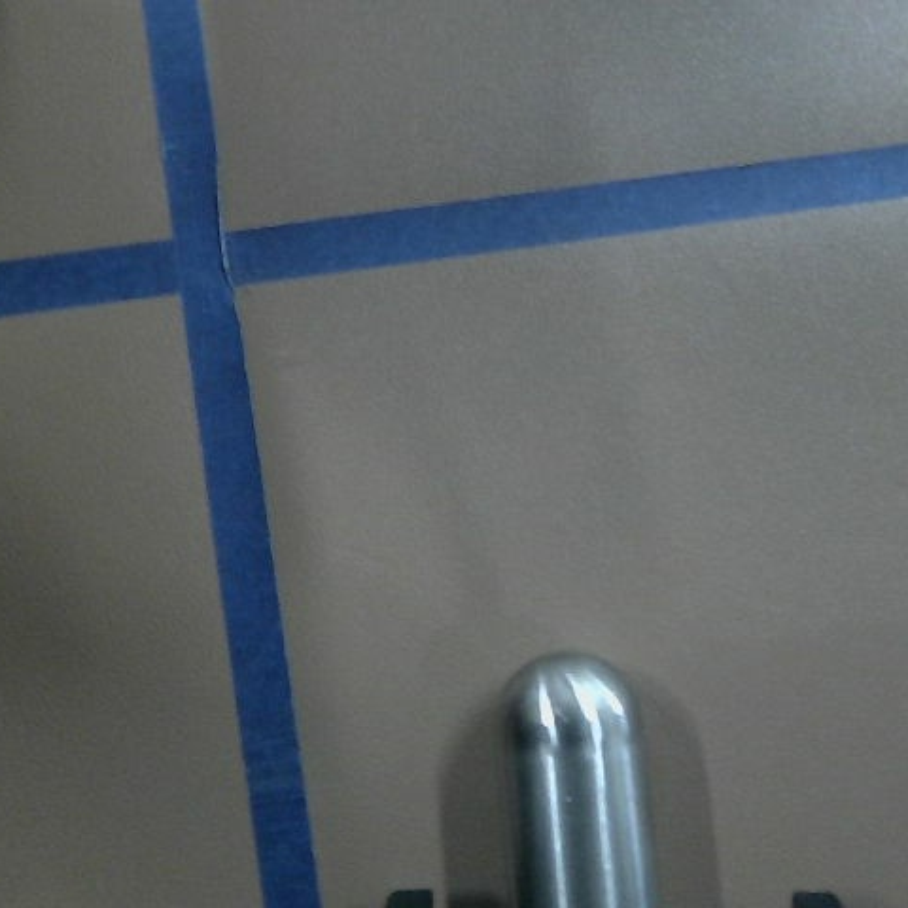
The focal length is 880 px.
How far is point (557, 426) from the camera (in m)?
0.159
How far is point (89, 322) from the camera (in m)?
0.156
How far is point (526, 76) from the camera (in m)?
0.161
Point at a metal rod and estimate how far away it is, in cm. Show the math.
Location: (574, 710)
Opposite edges: (514, 787), (642, 778)
Size in the image = √((642 − 514)² + (787 − 778)²) = 128 px
Actual size ≈ 2.1 cm
Depth = focal length × actual size ÷ size in the image = 880 × 2.1 ÷ 128 = 14.4 cm
